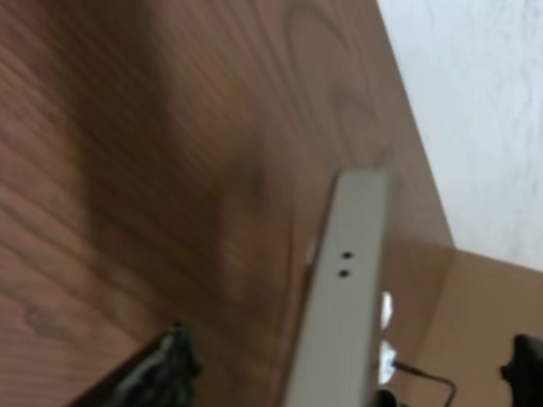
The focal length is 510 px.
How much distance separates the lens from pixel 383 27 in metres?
0.489

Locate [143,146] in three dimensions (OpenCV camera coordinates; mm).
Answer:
(-67, -31, 288)

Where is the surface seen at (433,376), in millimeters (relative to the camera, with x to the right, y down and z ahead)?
(295, 318, 896)

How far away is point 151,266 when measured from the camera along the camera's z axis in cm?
31.7

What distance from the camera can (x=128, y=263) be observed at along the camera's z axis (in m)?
0.301

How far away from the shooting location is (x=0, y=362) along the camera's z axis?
255 mm

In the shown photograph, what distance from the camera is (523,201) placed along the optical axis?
68.1 cm

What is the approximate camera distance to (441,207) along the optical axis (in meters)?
0.835

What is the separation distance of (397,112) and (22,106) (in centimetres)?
43.4

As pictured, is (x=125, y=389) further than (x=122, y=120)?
No

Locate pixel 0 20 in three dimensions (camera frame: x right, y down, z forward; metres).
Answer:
(-0.102, -0.071, 0.213)

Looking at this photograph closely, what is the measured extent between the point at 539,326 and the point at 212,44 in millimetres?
845

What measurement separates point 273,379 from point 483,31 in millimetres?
377

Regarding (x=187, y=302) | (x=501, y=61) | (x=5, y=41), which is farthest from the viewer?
(x=501, y=61)

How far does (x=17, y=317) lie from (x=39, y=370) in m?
0.034

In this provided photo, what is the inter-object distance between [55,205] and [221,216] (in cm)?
12.3

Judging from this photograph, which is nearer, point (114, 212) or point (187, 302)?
point (114, 212)

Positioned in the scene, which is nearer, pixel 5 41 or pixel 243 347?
pixel 5 41

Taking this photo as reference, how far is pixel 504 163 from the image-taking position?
0.614 meters

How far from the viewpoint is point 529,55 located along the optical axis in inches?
16.59

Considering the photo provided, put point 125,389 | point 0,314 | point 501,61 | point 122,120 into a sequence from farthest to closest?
point 501,61
point 122,120
point 0,314
point 125,389

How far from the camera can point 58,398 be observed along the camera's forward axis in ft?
0.944
